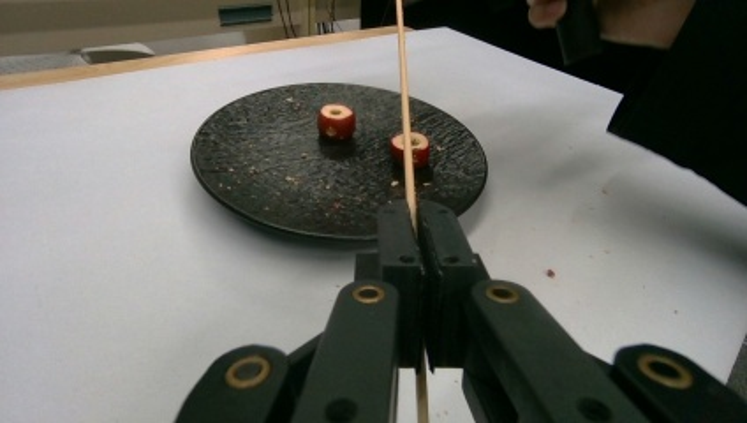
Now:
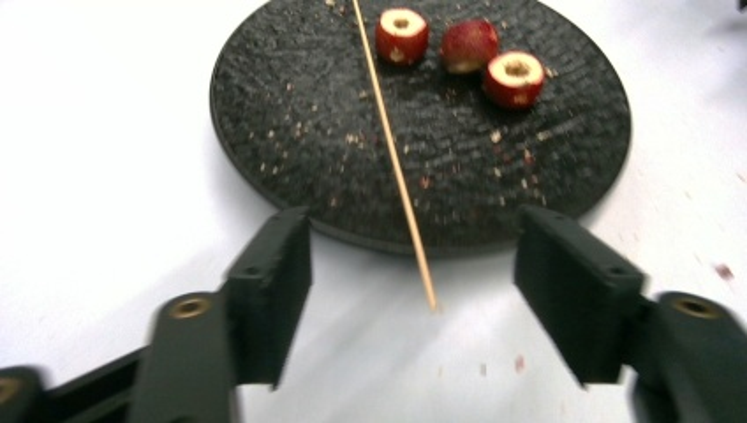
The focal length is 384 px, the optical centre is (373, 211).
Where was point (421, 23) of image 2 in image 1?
[350, 113]
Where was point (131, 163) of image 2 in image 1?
[124, 187]
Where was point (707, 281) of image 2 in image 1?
[539, 280]
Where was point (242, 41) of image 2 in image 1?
[221, 116]
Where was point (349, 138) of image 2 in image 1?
[288, 178]
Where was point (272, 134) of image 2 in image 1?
[231, 170]
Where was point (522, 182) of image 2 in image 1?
hidden
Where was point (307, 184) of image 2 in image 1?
[251, 198]
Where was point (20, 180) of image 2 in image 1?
[38, 193]
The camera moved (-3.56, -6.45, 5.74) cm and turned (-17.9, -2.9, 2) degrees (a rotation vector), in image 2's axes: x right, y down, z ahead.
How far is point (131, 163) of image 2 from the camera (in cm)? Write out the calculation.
Same point in image 1: (124, 187)
Lens distortion: small
With the camera's turn undone = (124, 187) rotated by (17.9, 2.9, -2) degrees = (133, 72)
Disparity in y = 72 - 163 = -91 px
Pixels from centre = 72 - 211 = -139 px
Depth = (focal length * move down - pixels from centre * move ahead) / disparity = (384 * (-6.45) - (-139) * 5.74) / (-91) = (-2476.8 - (-797.86)) / (-91) = -1678.94 / (-91) = 18.4 cm
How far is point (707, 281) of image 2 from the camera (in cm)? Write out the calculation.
Same point in image 1: (539, 280)
Lens distortion: small
With the camera's turn undone = (539, 280) rotated by (17.9, 2.9, -2) degrees = (562, 153)
Disparity in x = 562 - 707 = -145 px
Pixels from centre = 562 - 373 = 189 px
Depth = (focal length * move right - pixels from centre * move ahead) / disparity = (384 * (-3.56) - 189 * 5.74) / (-145) = (-1367.04 - 1084.86) / (-145) = -2451.9 / (-145) = 16.9 cm
